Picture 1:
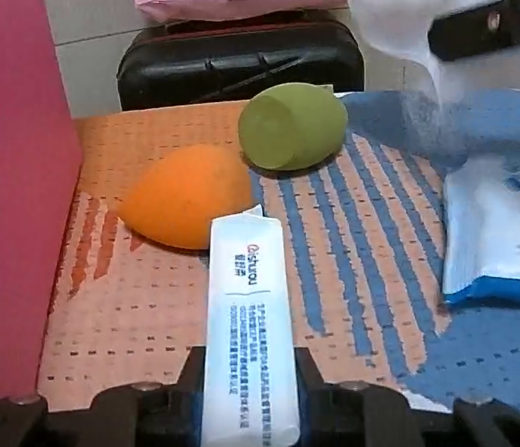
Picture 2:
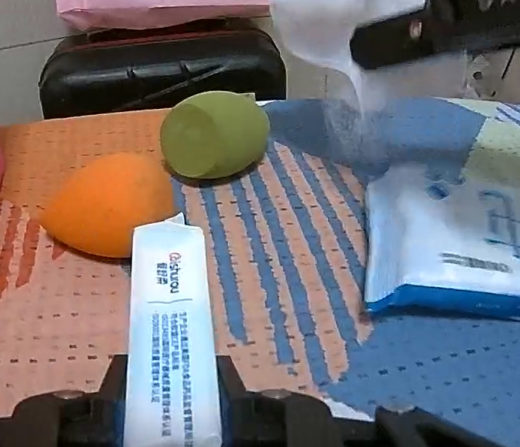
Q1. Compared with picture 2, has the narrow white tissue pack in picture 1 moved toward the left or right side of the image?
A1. Right.

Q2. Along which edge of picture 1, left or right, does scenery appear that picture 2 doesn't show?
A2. Left.

